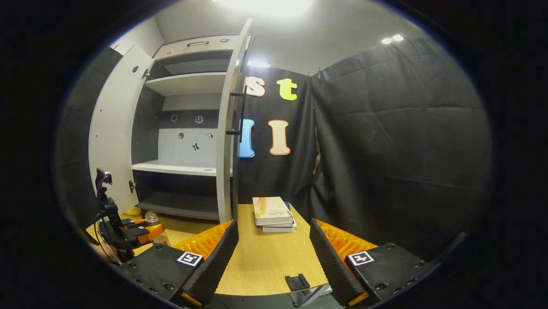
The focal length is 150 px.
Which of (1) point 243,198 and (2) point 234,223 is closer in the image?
(2) point 234,223

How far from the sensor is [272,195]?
113.4 centimetres

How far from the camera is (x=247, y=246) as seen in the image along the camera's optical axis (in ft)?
1.683

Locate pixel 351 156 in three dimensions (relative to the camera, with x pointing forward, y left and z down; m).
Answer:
(0.842, -0.497, 0.011)

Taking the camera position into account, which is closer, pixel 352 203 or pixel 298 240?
pixel 298 240

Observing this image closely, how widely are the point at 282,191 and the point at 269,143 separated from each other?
1.497ft

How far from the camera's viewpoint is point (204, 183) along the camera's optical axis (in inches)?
29.91

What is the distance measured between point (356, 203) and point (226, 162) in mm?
817

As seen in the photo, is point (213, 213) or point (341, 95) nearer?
point (213, 213)

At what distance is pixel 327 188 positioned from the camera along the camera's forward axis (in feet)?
3.360

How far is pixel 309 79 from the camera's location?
132.6cm

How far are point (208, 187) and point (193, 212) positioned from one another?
0.874 feet

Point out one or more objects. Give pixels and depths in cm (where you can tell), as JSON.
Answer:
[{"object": "wooden table", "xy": [255, 261], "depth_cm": 41.7}, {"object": "small black clip", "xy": [297, 282]}, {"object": "bottle", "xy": [154, 219]}]

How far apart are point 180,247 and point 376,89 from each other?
1024 millimetres

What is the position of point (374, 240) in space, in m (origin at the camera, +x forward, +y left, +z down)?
(0.544, -0.587, 0.558)

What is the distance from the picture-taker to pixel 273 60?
1.291m

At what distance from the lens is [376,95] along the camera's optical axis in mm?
629

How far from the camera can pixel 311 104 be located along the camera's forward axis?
1275mm
